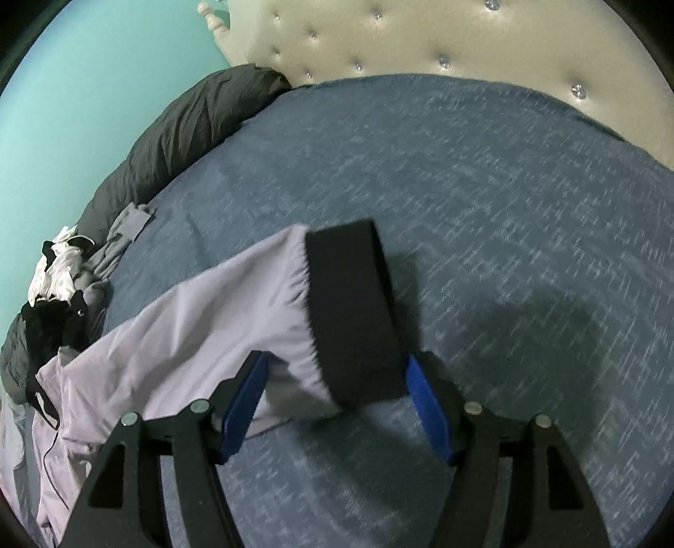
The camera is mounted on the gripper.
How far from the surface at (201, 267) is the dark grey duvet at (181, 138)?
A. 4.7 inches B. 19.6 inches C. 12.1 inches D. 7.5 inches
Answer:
B.
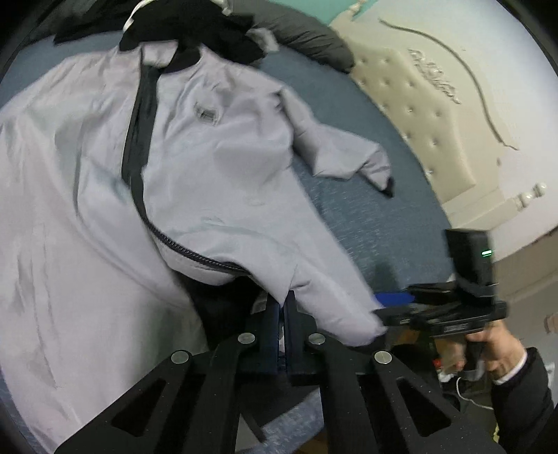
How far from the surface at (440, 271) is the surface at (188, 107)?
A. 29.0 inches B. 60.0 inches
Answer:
A.
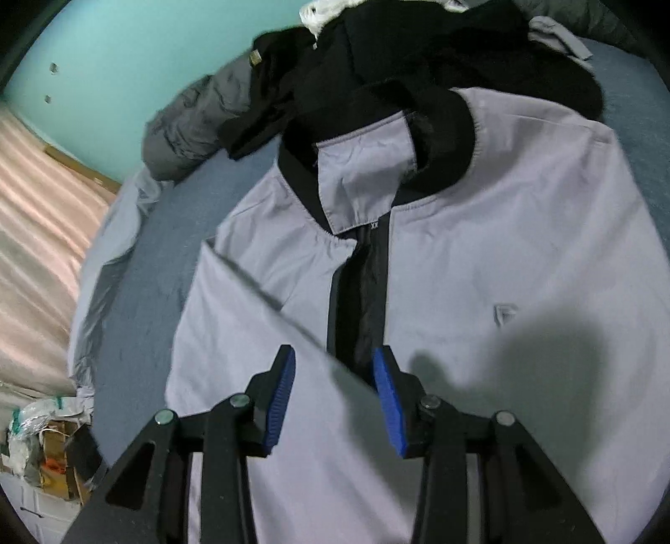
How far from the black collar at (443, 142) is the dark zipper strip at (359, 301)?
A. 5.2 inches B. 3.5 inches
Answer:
A.
